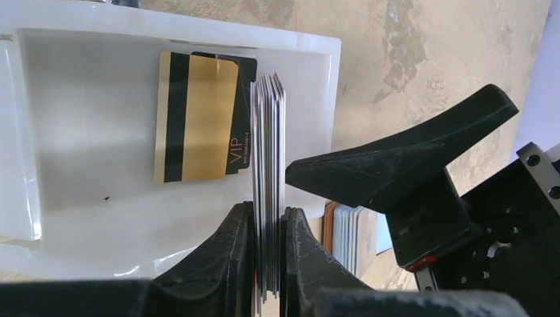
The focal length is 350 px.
Input: what is distance of point [216, 214] to the camera
1) 168mm
2) 464mm
3) 770mm
4) 279mm
Output: 4
Input: Work out how far point [344, 13] is from the camera's viewpoint.
1) 320mm
2) 224mm
Output: 1
Input: how far away is point [24, 190] from the camera in this shot
1) 97mm
2) 156mm
Output: 2
Input: Tell me the distance from the camera to point [247, 109].
1) 262mm
2) 542mm
3) 1120mm
4) 127mm
Output: 1
Input: the depth at point [15, 279]?
1) 115mm
2) 201mm
Output: 2
Input: Work out how far point [555, 150] is from the camera's viewpoint.
1) 75mm
2) 17mm
3) 35mm
4) 159mm
Output: 4
